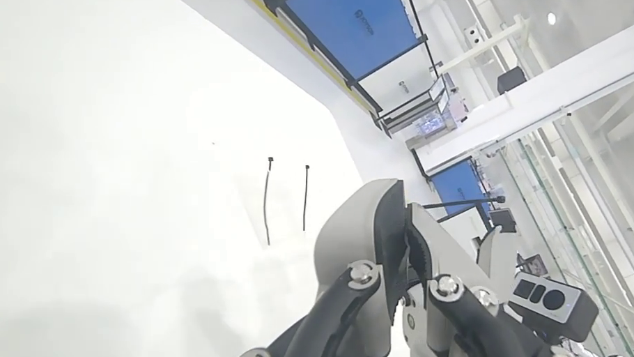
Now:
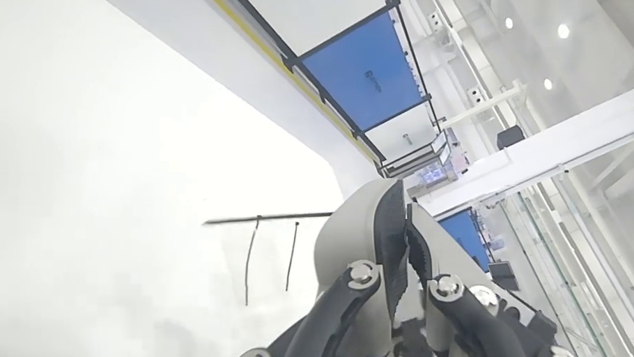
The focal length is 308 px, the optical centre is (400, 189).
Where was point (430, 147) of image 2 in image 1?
[428, 94]
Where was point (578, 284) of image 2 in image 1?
[576, 228]
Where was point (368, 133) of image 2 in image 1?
[362, 82]
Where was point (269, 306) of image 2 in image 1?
[289, 247]
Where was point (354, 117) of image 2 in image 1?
[347, 65]
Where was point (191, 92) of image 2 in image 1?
[179, 27]
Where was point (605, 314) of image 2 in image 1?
[601, 256]
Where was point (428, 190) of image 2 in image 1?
[426, 140]
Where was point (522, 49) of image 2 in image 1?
out of view
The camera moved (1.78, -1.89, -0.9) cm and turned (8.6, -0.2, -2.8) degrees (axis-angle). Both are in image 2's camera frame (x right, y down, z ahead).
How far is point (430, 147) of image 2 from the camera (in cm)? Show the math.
Match in image 1: (428, 94)
Lens distortion: small
Corrected for the turn = (428, 94) rotated by (-8.6, 0.2, 2.8) degrees = (431, 144)
Parallax in y = 144 - 147 = -3 px, too small to triangulate
Estimated depth: about 292.6 cm
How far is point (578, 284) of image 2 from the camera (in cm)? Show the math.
Match in image 1: (576, 228)
Lens distortion: small
Corrected for the turn = (576, 228) rotated by (-8.6, 0.2, 2.8) degrees = (580, 285)
Parallax in x = 580 - 578 = 2 px, too small to triangulate
Estimated depth: about 418.1 cm
